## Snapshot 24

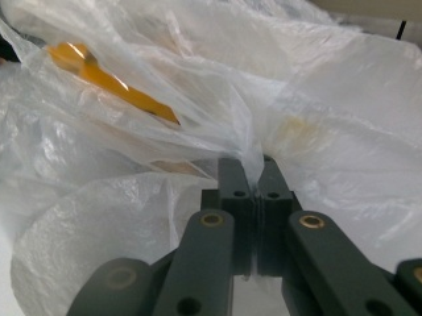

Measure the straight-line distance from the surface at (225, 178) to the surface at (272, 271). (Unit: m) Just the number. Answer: 0.032
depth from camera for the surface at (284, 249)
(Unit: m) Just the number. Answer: 0.079
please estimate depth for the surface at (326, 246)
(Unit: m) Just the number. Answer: 0.060
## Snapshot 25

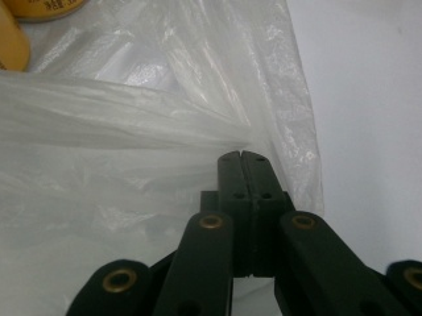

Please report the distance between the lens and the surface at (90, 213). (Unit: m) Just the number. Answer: 0.131
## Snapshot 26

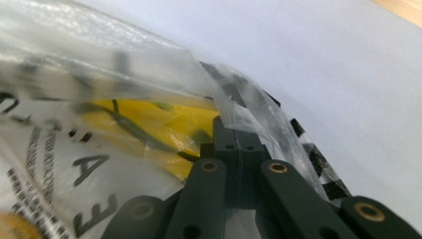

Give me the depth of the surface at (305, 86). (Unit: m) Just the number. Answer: 0.126
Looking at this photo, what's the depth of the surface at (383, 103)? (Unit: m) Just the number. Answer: 0.123
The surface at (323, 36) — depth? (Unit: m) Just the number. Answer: 0.139
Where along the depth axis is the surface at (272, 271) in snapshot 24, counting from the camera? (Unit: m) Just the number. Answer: 0.081
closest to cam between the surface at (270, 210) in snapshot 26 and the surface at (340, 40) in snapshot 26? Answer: surface at (270, 210) in snapshot 26
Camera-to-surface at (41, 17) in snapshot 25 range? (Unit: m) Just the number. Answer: 0.145
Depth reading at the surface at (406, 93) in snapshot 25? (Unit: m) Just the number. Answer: 0.139
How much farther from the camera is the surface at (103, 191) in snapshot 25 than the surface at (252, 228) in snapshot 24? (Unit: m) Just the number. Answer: 0.049
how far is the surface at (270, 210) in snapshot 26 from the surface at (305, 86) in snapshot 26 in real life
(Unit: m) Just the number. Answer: 0.083
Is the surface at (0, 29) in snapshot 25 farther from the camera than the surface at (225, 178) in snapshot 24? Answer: yep
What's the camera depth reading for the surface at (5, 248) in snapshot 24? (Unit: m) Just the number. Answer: 0.240
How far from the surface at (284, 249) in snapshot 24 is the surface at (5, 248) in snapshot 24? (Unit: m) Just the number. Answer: 0.254
